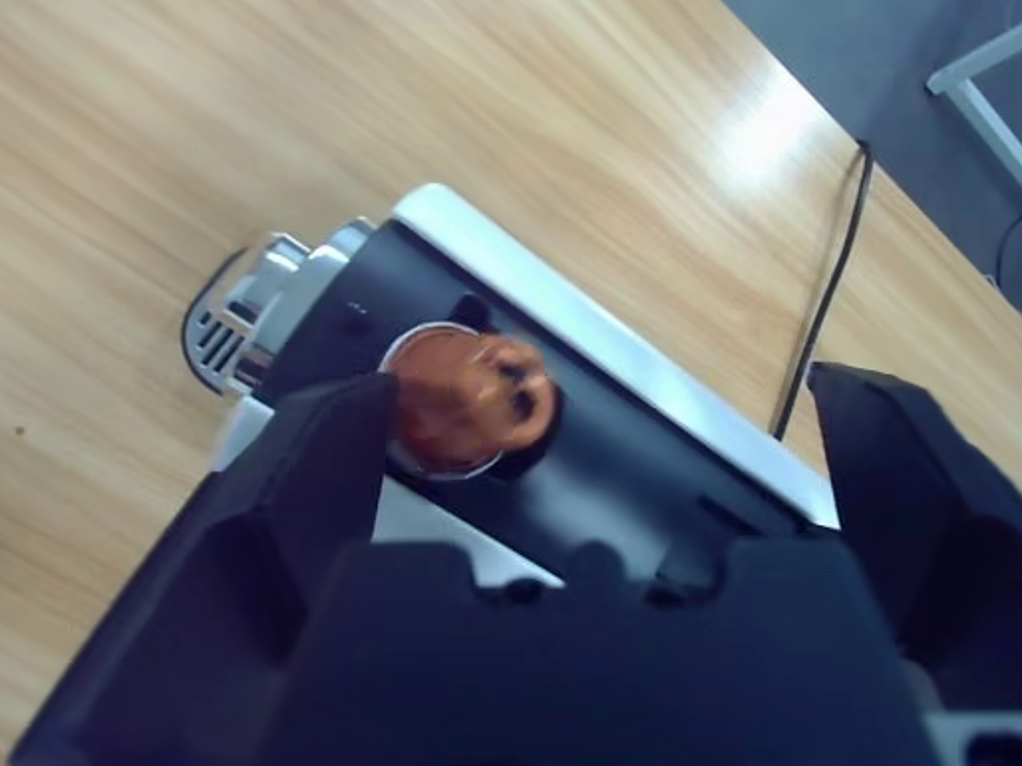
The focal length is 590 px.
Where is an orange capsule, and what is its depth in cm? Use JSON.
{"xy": [472, 394], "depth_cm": 12.7}
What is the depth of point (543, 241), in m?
0.371
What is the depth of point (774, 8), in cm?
134.5
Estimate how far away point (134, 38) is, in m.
0.295
